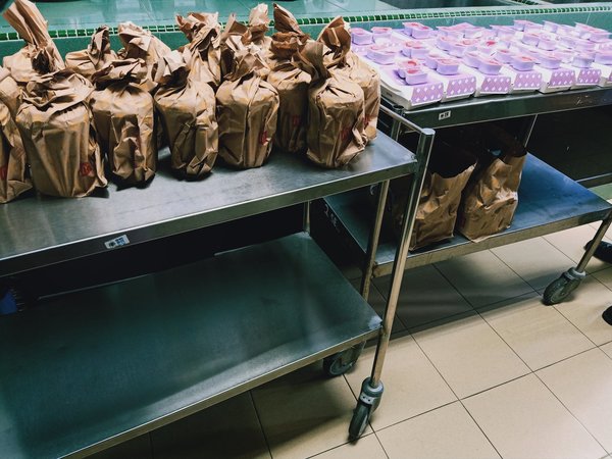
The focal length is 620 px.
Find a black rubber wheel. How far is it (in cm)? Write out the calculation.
Location: (359, 420)
Endpoints: (351, 441), (365, 404)
Apparent size = √((365 − 351)² + (441 − 404)²) = 40 px
True size ≈ 9.8 cm
Depth = focal length × true size / apparent size = 620 × 9.8 / 40 = 151.9 cm
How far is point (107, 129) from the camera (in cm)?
111.0
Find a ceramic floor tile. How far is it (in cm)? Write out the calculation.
Location: (470, 355)
Endpoints: (416, 333), (521, 375)
Apparent size = √((521 − 416)² + (375 − 333)²) = 113 px
True size ≈ 32.9 cm
Depth = focal length × true size / apparent size = 620 × 32.9 / 113 = 180.5 cm
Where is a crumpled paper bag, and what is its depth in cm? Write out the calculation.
Location: (59, 131)
Endpoints: (43, 48), (72, 196)
Apparent size = √((72 − 43)² + (196 − 48)²) = 151 px
True size ≈ 25.8 cm
Depth = focal length × true size / apparent size = 620 × 25.8 / 151 = 105.9 cm
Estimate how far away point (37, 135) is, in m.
1.047
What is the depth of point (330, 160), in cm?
122.3
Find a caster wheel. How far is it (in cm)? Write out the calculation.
Location: (342, 361)
Endpoints: (324, 372), (364, 345)
Apparent size = √((364 − 324)² + (372 − 345)²) = 48 px
True size ≈ 13.1 cm
Depth = focal length × true size / apparent size = 620 × 13.1 / 48 = 169.2 cm
